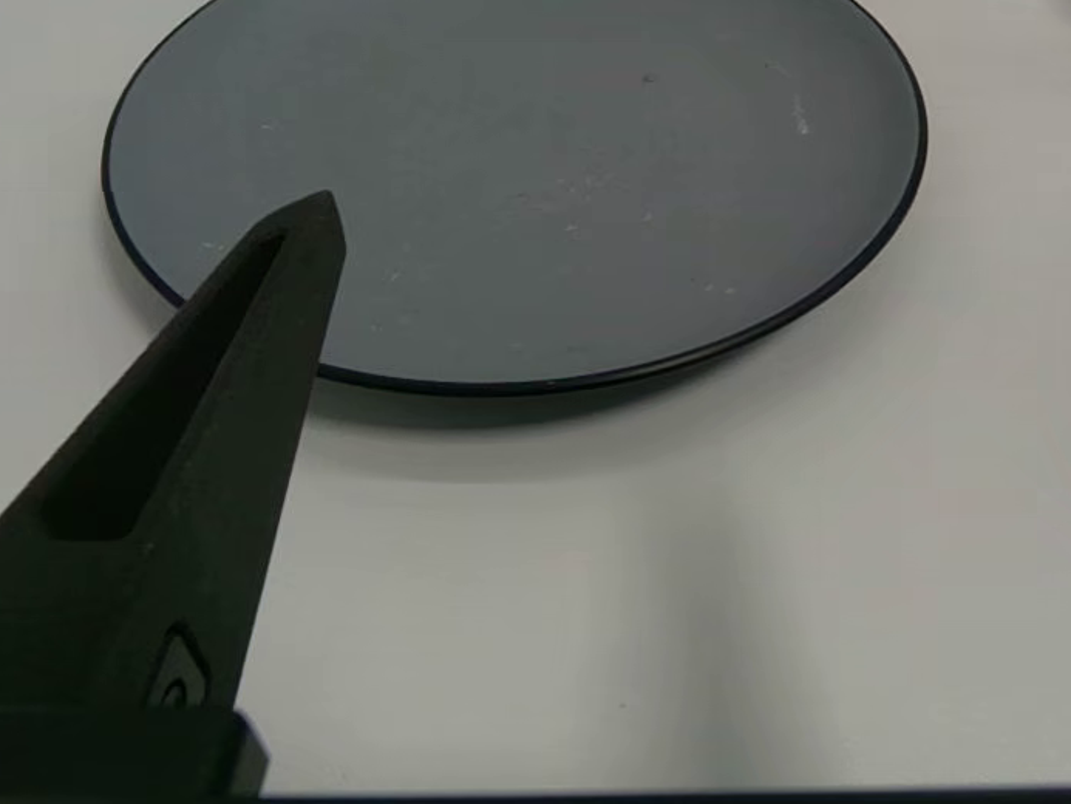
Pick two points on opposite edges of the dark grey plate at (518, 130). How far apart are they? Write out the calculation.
True size ~ 21.4 cm
Opposite edges: (102, 153), (928, 153)
Size in pixels = 928 - 102 = 826 px
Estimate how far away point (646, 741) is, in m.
0.172
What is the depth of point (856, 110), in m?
0.287
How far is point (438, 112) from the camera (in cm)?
29.8
